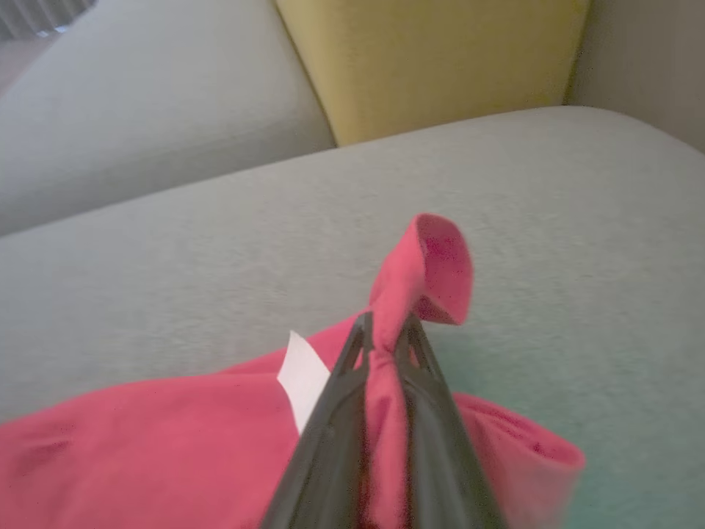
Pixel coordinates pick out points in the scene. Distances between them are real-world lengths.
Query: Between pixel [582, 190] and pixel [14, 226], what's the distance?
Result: approx. 24.6 inches
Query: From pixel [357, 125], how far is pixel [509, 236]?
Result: approx. 12.5 inches
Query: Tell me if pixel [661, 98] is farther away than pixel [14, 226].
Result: no
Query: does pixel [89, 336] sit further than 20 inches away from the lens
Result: no
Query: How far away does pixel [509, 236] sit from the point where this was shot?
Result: approx. 8.7 inches
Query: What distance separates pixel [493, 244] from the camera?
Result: approx. 8.6 inches
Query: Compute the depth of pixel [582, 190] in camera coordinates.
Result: approx. 9.6 inches
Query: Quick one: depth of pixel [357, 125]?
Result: approx. 18.9 inches
